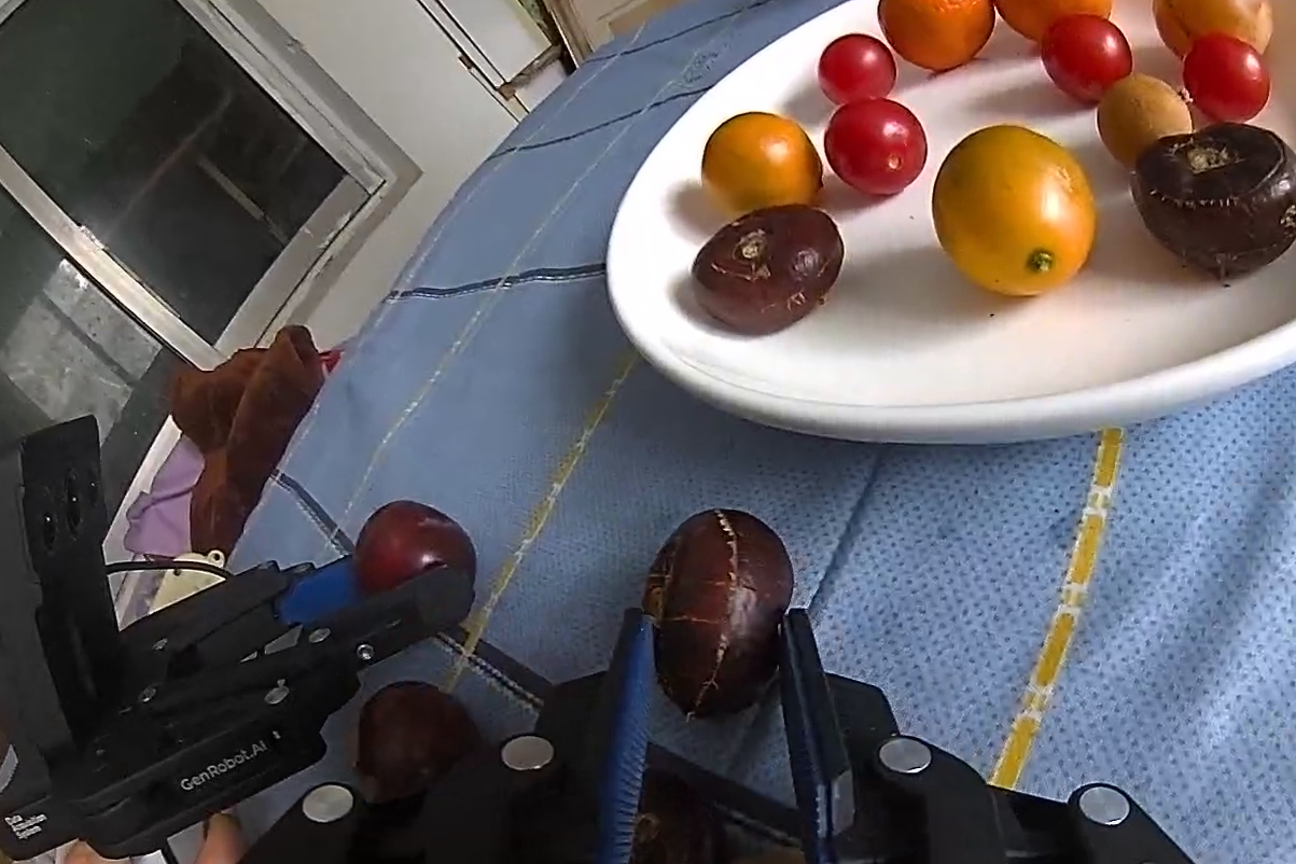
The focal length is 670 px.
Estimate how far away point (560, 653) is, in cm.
16.9
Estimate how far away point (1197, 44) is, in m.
0.12
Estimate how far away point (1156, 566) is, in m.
0.10
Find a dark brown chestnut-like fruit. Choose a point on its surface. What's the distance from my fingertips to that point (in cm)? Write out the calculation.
Where the fingertips would meet: at (724, 645), depth ≈ 12.9 cm
Dark brown chestnut-like fruit: at (716, 610), depth ≈ 11.8 cm
Forward = object depth − fingertip depth = 11.8 − 12.9 = -1.1 cm
Right of the fingertips ≈ -0.1 cm
Down from the fingertips ≈ -1.0 cm
Total distance = √(forward² + right² + down²) = √((-1.1)² + (-0.1)² + (-1.0)²) = 1.5 cm
